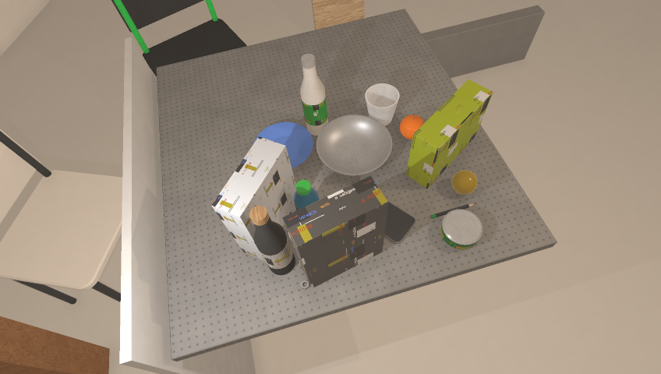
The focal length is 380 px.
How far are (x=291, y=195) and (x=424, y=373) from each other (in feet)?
3.392

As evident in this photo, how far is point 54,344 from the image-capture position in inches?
51.02

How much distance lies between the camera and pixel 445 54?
211.4 cm

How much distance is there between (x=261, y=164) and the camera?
71.6cm

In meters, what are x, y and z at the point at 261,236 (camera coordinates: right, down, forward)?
(-0.124, 0.089, 0.688)

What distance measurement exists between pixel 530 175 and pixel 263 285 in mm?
1587

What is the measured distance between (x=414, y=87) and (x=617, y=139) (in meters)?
1.526

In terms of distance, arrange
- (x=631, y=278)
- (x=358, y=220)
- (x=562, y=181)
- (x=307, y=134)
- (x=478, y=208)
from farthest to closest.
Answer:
(x=562, y=181) > (x=631, y=278) > (x=307, y=134) > (x=478, y=208) > (x=358, y=220)

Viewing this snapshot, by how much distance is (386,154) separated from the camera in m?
0.941

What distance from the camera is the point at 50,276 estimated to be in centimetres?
128.8

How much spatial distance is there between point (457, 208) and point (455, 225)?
6.5cm

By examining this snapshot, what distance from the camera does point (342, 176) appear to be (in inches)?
37.42

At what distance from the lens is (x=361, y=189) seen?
0.663 meters

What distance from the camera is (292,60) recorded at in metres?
1.188

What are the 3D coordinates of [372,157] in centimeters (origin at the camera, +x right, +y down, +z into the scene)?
(10.7, -7.4, 96.8)

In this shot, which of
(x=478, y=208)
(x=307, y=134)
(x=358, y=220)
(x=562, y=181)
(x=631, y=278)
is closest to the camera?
(x=358, y=220)

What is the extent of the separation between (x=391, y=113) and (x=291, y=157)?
280 millimetres

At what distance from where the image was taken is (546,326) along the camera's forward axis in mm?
1529

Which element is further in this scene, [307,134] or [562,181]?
[562,181]

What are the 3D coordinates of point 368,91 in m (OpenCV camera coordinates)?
(0.097, -0.245, 0.985)

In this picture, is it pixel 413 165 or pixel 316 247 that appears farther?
pixel 413 165

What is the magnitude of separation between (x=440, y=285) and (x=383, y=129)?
3.097 ft
